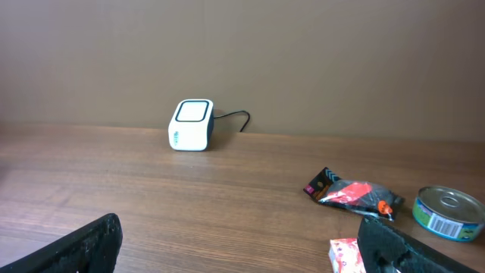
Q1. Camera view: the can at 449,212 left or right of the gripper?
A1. right

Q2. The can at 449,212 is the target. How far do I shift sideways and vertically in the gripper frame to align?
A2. 27.2 cm to the right, 15.3 cm down

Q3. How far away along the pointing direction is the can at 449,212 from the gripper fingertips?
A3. 17.9 cm

